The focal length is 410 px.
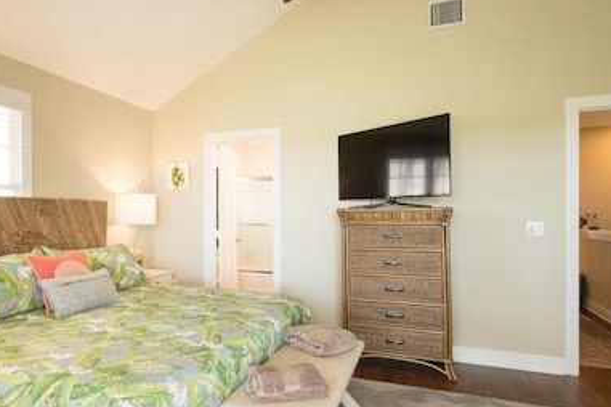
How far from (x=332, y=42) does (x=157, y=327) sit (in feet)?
10.4

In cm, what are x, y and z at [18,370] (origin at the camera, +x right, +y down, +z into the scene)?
(-112, 65, 143)

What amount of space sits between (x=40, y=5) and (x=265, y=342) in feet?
8.99

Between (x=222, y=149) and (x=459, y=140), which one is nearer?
(x=459, y=140)

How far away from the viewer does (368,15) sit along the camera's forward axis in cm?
401

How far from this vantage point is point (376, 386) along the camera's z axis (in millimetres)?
3048

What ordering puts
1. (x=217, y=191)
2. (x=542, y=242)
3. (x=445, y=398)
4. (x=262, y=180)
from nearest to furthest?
1. (x=445, y=398)
2. (x=542, y=242)
3. (x=217, y=191)
4. (x=262, y=180)

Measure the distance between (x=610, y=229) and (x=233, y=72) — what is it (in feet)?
17.5

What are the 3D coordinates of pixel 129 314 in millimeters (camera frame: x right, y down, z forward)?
(-1058, 662, 2293)

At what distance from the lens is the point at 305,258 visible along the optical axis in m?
4.09

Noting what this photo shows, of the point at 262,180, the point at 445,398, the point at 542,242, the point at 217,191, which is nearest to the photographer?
the point at 445,398

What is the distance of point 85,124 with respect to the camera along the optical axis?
3651 mm

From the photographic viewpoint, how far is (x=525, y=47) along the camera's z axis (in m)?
3.65

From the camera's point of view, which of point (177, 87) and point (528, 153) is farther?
point (177, 87)

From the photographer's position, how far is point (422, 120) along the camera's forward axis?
3606 millimetres

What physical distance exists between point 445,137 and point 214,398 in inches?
109

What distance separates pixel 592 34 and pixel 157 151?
408 cm

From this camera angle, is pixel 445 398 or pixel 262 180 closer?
pixel 445 398

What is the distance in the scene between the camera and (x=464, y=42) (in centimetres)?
377

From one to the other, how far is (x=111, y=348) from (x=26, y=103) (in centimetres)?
242

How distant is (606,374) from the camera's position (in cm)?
353

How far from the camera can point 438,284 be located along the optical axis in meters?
3.31

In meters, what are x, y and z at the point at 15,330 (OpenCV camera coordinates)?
(-1.51, 0.66, 1.91)
